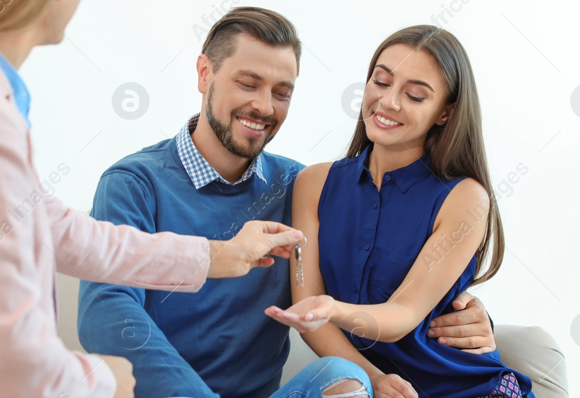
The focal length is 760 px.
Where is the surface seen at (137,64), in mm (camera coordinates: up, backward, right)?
(470, -2621, -533)

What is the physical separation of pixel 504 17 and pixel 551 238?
3.11ft

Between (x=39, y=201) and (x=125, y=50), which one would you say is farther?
(x=125, y=50)

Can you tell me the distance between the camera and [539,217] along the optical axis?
3.26 meters

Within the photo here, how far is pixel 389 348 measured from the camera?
1835 millimetres

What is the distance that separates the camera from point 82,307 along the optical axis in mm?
1696

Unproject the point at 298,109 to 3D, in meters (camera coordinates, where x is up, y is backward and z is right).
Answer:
(0.34, -2.89, 0.03)

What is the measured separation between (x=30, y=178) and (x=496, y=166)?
8.58ft

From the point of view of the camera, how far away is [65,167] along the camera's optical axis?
2506 mm

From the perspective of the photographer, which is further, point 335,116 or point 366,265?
point 335,116

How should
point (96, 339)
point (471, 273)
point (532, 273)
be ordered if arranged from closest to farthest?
point (96, 339) < point (471, 273) < point (532, 273)

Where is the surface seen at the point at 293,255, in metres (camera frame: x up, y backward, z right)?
(-0.15, -1.96, 0.01)

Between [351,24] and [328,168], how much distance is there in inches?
42.4

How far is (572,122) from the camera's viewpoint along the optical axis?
331 centimetres

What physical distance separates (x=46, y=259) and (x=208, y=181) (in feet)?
3.39

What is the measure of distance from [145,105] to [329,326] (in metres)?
1.17

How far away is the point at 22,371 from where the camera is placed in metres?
0.80

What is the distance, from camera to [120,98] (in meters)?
2.58

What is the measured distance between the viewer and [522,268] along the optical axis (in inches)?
127

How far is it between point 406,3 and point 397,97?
1268 millimetres

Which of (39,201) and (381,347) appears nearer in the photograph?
(39,201)

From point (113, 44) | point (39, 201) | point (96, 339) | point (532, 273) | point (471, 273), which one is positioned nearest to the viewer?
point (39, 201)

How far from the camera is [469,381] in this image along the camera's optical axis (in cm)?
182
